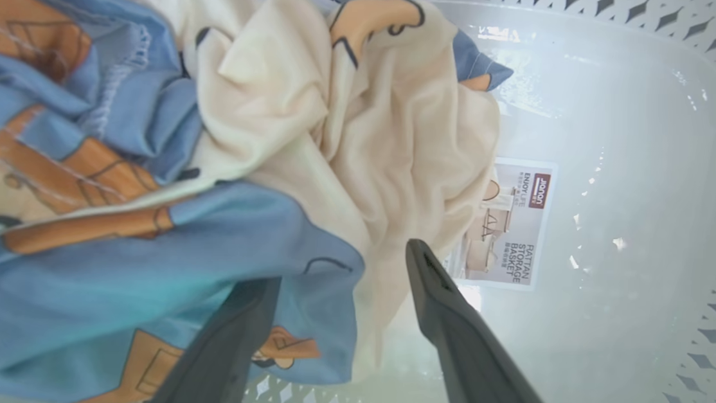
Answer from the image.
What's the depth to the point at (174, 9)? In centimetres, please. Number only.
7.7
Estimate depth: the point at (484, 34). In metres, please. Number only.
0.119
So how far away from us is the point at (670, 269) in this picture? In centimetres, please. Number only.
12.7
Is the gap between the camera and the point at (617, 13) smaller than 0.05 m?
nope
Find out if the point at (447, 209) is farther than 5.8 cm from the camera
yep
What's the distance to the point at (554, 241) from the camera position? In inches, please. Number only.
5.3
